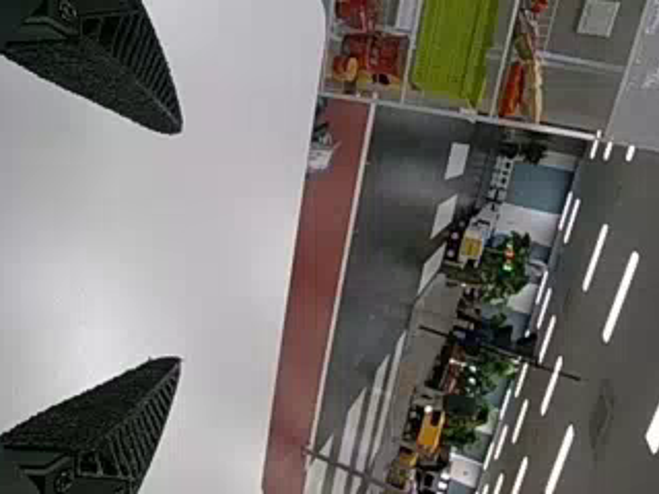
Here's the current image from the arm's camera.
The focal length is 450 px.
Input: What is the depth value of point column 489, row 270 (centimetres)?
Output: about 920.6 cm
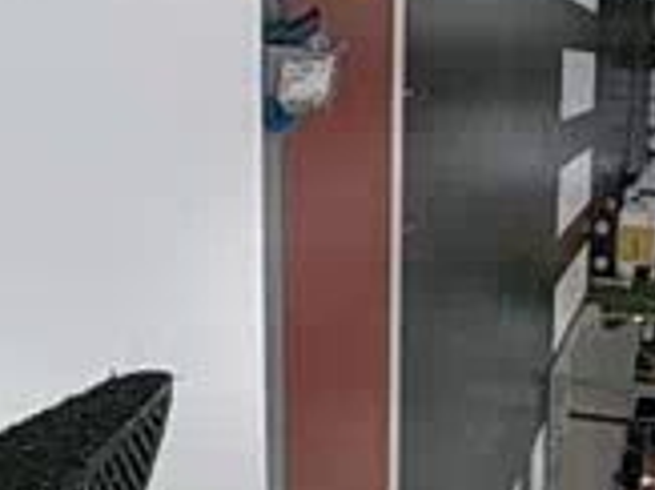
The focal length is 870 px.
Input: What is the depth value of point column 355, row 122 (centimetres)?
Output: about 292.8 cm
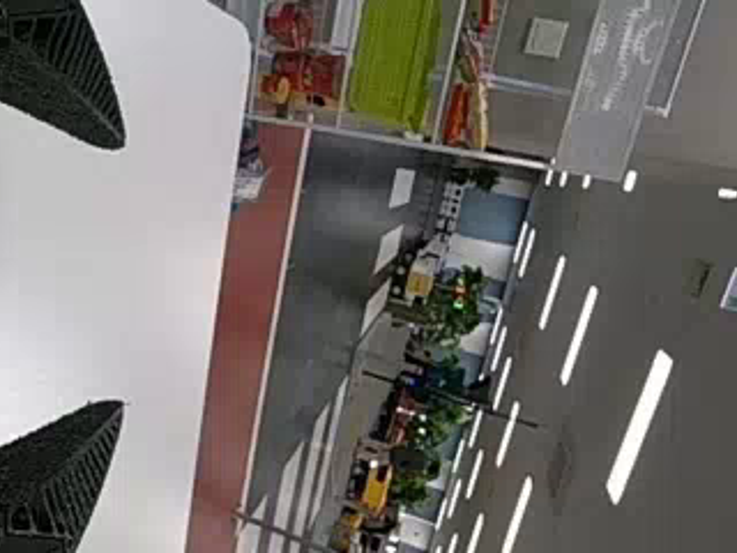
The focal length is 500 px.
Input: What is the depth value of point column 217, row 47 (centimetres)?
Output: about 44.8 cm
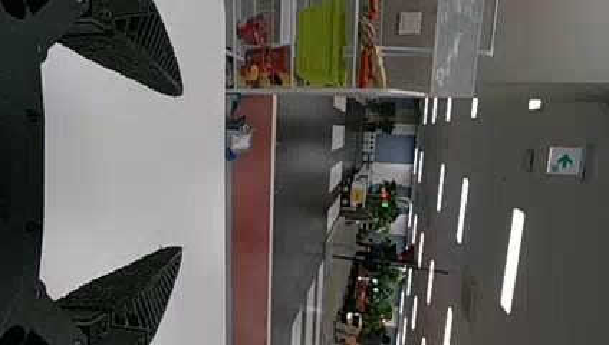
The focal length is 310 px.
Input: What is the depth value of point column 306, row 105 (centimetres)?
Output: about 431.2 cm
